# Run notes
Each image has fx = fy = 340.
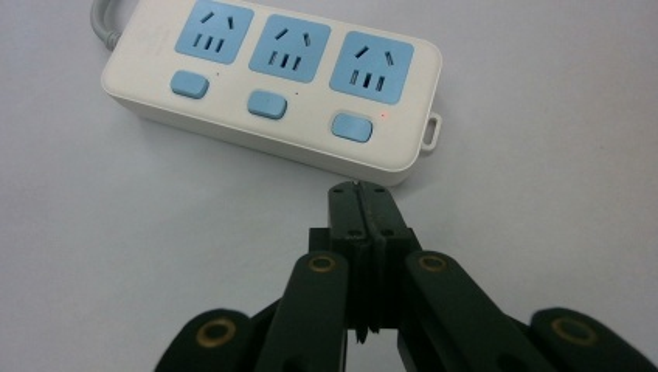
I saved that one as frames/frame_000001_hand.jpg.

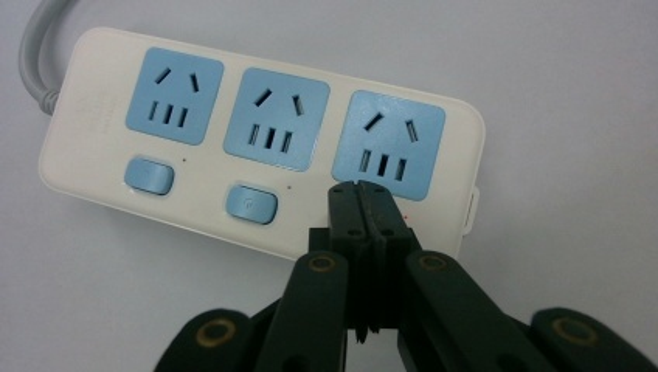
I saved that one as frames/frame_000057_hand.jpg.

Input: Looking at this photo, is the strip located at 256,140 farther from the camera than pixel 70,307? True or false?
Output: false
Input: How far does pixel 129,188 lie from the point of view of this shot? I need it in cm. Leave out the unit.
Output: 13
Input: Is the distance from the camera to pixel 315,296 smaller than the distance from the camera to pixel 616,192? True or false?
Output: true
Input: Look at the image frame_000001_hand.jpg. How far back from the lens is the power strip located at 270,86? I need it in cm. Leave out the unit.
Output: 16
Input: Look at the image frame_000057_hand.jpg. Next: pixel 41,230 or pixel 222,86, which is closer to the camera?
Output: pixel 222,86
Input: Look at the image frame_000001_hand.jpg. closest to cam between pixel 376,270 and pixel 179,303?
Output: pixel 376,270
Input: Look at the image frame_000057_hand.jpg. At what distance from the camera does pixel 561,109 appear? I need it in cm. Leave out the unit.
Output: 14
